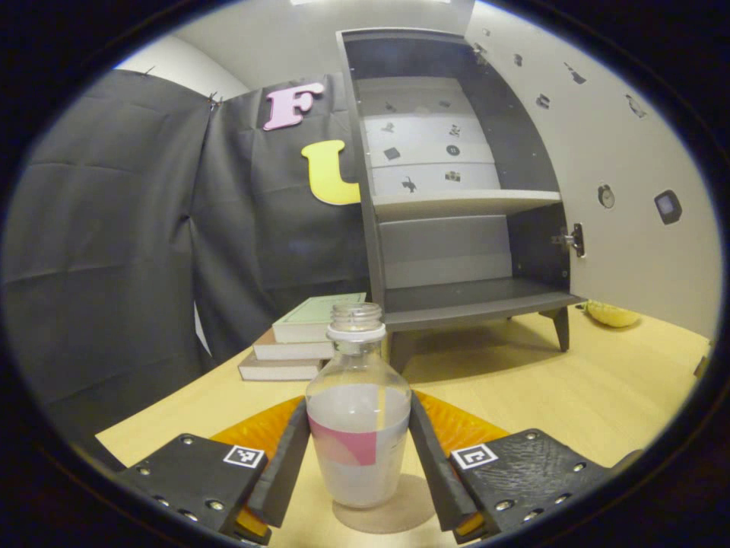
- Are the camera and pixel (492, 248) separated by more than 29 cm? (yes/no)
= yes
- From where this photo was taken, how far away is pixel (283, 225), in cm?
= 84.4
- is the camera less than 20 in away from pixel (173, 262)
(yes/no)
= no
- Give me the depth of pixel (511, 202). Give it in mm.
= 378
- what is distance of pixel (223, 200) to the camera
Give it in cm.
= 83.9
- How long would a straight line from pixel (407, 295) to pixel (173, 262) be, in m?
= 0.872
